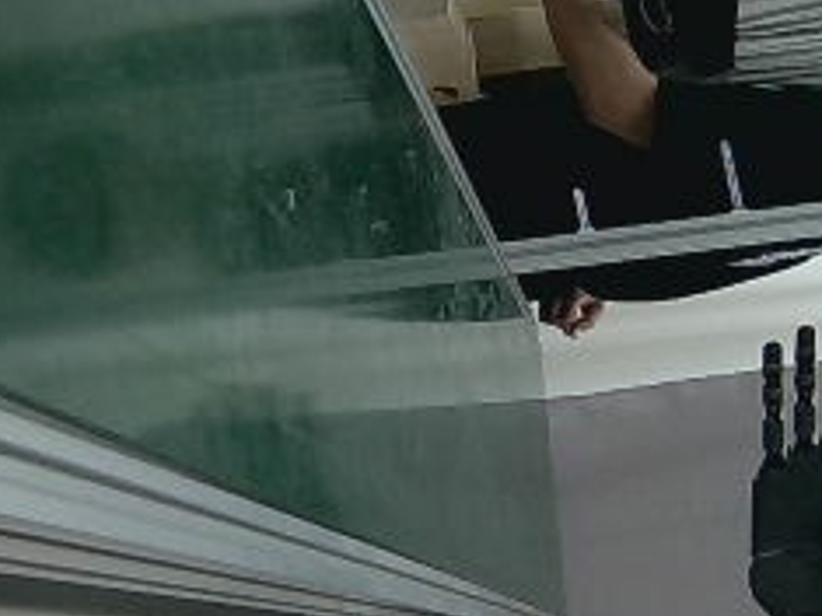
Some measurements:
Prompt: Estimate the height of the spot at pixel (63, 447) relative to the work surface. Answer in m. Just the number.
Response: 0.000

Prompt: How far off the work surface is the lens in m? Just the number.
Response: 0.112

